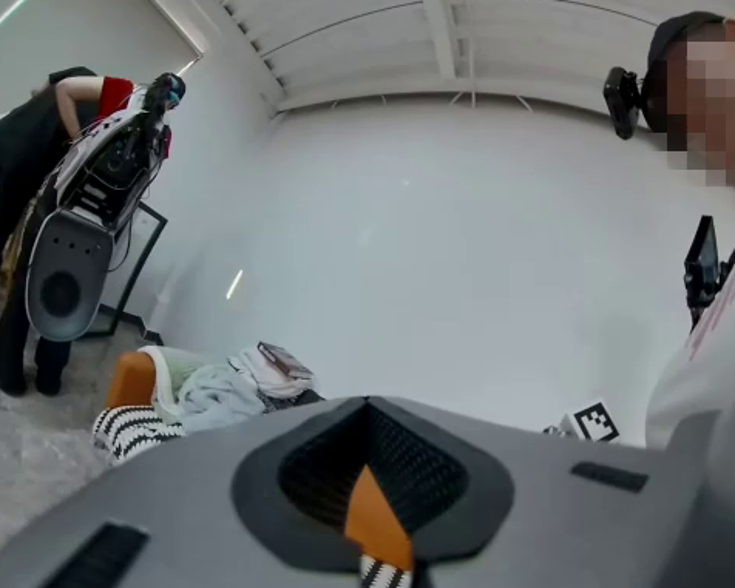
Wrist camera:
<question>When you look at this photo, can you tell me which of the two, the point at (240, 298) or the point at (283, 119), is positioned farther away from the camera that took it?
[a] the point at (240, 298)
[b] the point at (283, 119)</question>
<answer>b</answer>
<question>Is the distance from the camera to the point at (346, 375) smaller than the distance from the camera to the point at (199, 277)?
[a] No
[b] Yes</question>
<answer>b</answer>
<question>Give me the range from the camera to the point at (318, 187).
[a] 2.64 meters
[b] 1.48 meters
[c] 4.70 meters</question>
<answer>b</answer>
<question>Find the depth of the point at (172, 269).
[a] 1.81 meters
[b] 0.80 meters
[c] 1.20 meters</question>
<answer>a</answer>
<question>Find the depth of the point at (175, 380).
[a] 0.66 meters
[b] 0.37 meters
[c] 2.11 meters
[d] 1.18 meters</question>
<answer>a</answer>
<question>what is distance between the point at (283, 119) and the point at (172, 269)
[a] 0.98 meters
[b] 1.98 meters</question>
<answer>b</answer>
